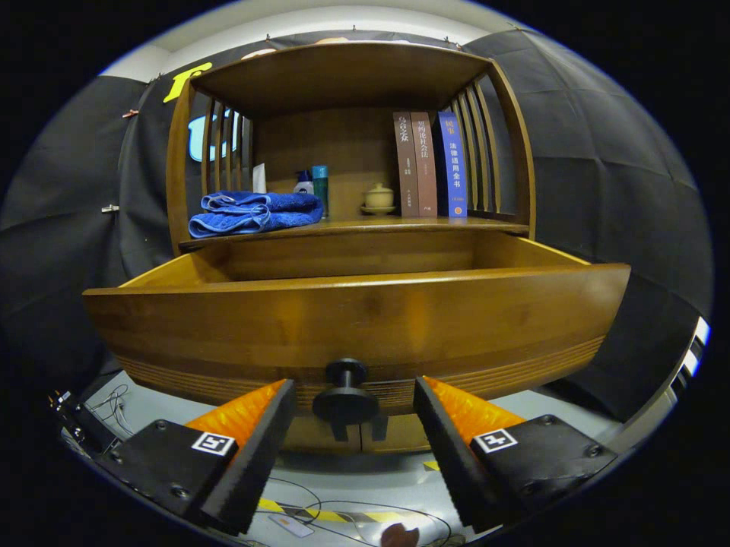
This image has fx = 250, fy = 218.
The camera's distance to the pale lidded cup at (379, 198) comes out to 53 cm.
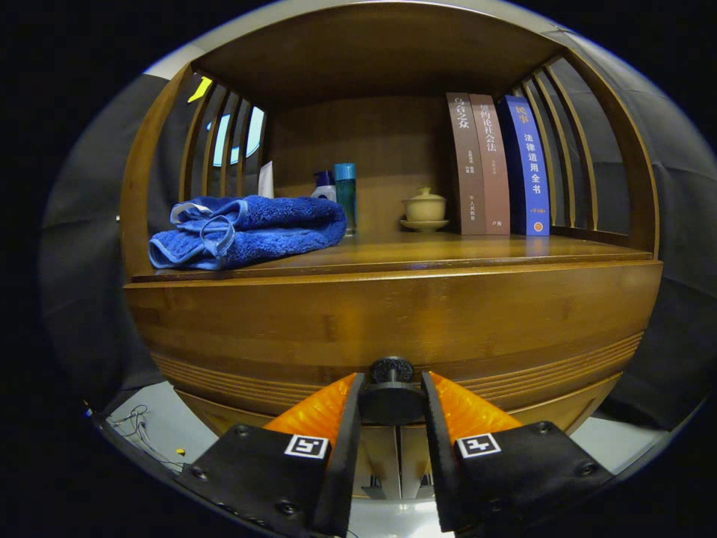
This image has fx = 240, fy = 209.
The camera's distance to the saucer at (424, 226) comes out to 38 cm.
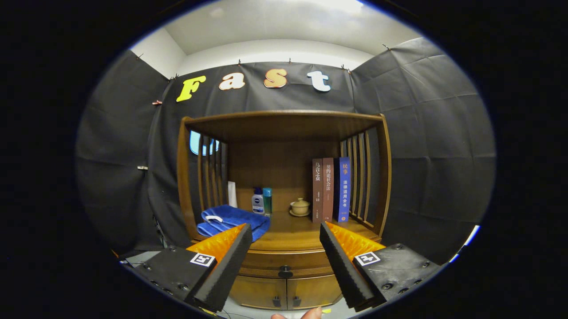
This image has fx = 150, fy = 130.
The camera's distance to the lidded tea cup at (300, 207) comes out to 55 cm.
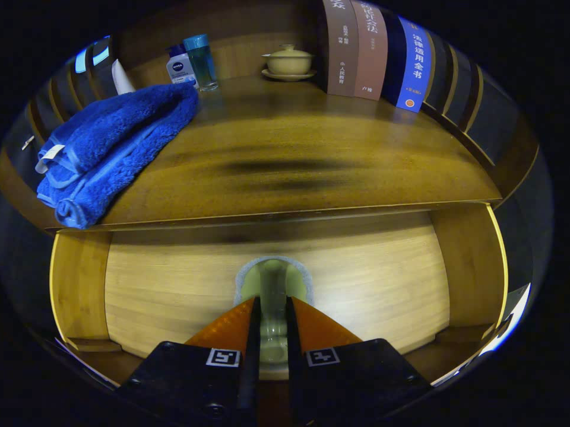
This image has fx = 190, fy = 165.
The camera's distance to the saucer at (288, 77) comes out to 22 cm.
